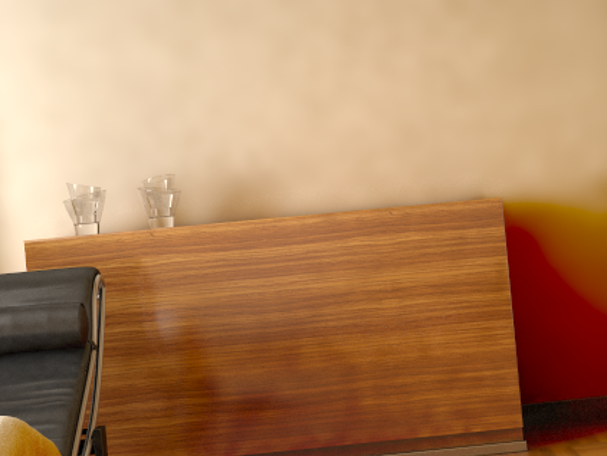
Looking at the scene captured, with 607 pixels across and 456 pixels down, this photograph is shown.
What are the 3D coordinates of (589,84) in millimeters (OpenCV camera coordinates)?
(1112, -560, 4870)

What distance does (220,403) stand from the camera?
4.47m

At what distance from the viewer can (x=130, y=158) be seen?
16.1 ft

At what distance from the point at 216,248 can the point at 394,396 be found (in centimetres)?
81

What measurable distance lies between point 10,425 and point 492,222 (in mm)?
2120

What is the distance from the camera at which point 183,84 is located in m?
4.91

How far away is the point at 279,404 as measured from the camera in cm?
447

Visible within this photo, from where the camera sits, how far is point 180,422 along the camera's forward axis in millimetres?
4477

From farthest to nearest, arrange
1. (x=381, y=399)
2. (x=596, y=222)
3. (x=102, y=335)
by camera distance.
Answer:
(x=596, y=222) → (x=381, y=399) → (x=102, y=335)

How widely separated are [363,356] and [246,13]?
1.42 meters

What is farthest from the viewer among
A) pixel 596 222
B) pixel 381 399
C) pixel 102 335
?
pixel 596 222

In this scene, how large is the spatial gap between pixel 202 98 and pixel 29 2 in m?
0.75

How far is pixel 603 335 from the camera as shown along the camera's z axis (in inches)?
192

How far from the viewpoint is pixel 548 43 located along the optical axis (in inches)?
192

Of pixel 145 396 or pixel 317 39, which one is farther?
pixel 317 39

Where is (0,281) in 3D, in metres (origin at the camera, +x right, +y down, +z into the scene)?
(-0.92, 0.16, 3.95)

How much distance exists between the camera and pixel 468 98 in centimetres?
489

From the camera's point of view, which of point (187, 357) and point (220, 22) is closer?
point (187, 357)

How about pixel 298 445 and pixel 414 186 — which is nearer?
pixel 298 445

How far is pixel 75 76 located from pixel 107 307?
978 millimetres

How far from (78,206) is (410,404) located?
137 cm

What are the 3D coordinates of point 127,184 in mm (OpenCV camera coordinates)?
(-670, -167, 4921)

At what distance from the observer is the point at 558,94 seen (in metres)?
4.88
